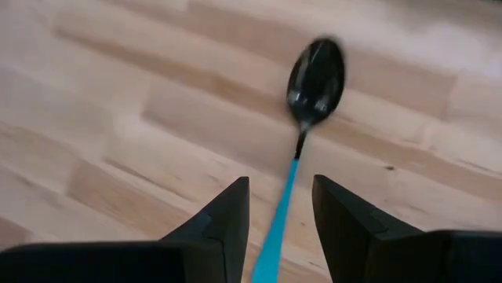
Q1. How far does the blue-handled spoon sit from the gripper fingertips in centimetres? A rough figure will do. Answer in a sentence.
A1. From the fingertips, the distance to the blue-handled spoon comes to 10 centimeters.

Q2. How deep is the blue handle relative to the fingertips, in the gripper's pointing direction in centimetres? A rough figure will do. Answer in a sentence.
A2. Looking down the gripper's axis, the fingertips are behind the blue handle by 6 centimeters.

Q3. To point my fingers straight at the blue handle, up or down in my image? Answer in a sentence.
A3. In my own camera frame, to point at the blue handle I have to go down.

